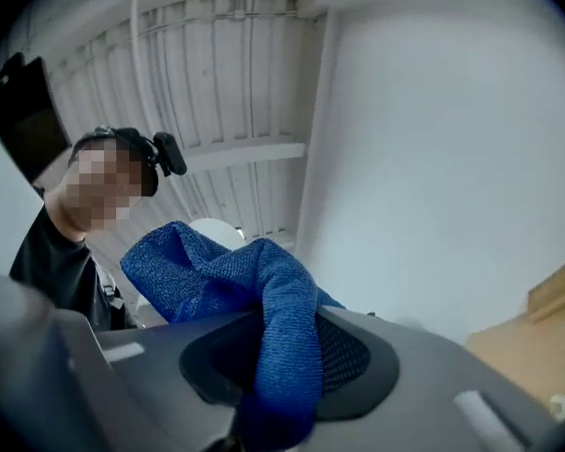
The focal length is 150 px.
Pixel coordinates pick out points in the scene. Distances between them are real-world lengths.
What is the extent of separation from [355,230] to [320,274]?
42.82 inches

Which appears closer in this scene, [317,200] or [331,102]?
[331,102]

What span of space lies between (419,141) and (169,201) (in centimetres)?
239.4

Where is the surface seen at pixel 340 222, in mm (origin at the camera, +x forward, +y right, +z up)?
(1274, 506, 29)

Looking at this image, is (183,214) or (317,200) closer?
(317,200)

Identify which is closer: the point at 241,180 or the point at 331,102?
the point at 331,102

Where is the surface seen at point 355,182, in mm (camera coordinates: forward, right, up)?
(984, 509, 311)

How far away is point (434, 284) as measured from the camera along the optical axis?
1.700ft

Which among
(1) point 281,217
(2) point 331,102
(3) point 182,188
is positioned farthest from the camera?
(1) point 281,217

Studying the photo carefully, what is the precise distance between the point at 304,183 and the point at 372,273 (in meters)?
1.118

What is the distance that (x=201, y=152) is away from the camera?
129.2 cm

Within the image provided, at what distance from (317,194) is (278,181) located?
63.3cm

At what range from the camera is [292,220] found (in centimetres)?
257.9

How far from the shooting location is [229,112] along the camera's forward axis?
3.975 ft

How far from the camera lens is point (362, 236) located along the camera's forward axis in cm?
103.0

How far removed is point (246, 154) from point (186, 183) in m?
0.857

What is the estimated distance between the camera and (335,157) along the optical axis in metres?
1.130

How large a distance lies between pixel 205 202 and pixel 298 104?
1577 millimetres

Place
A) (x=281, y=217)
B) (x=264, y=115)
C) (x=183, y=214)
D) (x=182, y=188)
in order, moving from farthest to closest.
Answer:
(x=281, y=217) > (x=183, y=214) > (x=182, y=188) > (x=264, y=115)

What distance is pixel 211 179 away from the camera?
169.8 centimetres

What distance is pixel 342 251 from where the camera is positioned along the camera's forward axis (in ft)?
4.381

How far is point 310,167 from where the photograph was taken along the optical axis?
1456 millimetres

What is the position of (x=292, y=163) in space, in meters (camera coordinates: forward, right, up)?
(1.788, 0.109, 0.762)
